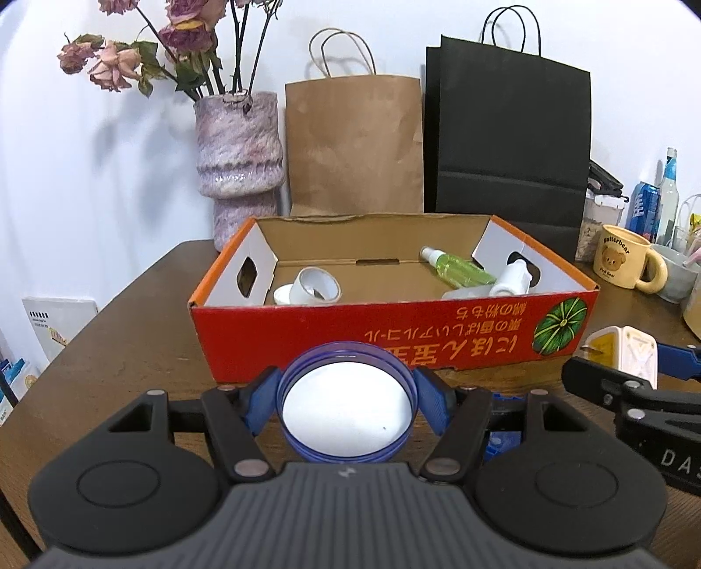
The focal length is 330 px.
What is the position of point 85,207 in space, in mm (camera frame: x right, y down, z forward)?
(-597, -192, 545)

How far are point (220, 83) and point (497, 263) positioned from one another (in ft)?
1.468

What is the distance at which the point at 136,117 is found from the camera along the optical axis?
46.3cm

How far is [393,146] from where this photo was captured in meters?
0.432

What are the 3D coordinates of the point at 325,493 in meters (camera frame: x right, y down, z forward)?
(-0.004, 0.037, 0.052)

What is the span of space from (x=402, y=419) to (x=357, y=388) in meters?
0.024

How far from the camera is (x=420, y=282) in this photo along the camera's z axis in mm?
389

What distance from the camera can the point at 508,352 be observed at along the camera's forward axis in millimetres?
241

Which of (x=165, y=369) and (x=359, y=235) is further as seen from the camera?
(x=359, y=235)

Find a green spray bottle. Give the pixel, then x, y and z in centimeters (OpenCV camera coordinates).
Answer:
(456, 268), at (12.8, -2.7, 37.3)

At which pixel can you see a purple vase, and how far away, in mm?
(238,161), 392 mm

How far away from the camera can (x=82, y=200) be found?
1.759ft

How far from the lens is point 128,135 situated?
1.573ft

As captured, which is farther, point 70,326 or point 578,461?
point 70,326

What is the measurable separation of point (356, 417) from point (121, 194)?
0.674 metres

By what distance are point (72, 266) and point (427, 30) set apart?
3.088 ft

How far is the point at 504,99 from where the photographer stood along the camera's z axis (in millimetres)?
356

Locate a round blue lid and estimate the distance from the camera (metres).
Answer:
(346, 416), 0.129 metres

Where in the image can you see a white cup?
(313, 287)

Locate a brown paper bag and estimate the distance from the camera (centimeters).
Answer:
[354,144], 43.7 centimeters

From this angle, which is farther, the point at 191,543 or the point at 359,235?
the point at 359,235

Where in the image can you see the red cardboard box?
(394, 341)

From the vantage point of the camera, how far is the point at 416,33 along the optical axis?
398 mm
